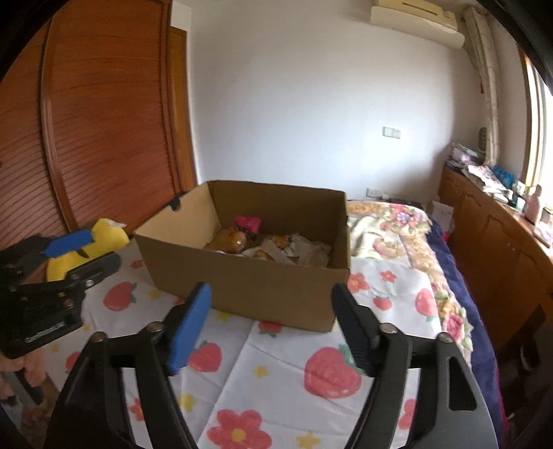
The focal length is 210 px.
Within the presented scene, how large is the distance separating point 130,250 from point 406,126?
2.042 metres

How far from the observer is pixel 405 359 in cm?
5.2

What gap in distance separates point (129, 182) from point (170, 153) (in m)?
0.329

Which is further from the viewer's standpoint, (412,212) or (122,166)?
(412,212)

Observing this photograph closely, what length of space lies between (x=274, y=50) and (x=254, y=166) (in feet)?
3.843

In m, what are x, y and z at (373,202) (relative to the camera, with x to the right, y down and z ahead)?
(0.594, -0.151, 1.125)

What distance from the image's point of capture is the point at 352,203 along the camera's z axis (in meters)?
1.149

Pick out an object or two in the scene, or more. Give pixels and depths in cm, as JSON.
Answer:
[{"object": "open brown cardboard box", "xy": [249, 280], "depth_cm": 24.3}, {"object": "floral quilt", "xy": [397, 231], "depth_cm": 93.7}, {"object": "yellow plush toy", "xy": [100, 242], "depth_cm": 52.4}]

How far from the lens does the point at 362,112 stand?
4.899 ft

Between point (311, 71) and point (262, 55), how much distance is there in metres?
0.465

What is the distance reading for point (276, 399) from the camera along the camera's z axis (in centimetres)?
18.7

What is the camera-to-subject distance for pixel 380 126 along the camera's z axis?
1505 millimetres

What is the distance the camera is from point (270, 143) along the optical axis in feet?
6.148

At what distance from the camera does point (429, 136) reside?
4.507 feet

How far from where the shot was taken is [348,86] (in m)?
1.405

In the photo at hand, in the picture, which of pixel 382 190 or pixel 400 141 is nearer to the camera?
pixel 400 141

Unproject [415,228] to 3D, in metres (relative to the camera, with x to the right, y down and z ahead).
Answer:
(0.764, -0.001, 0.942)
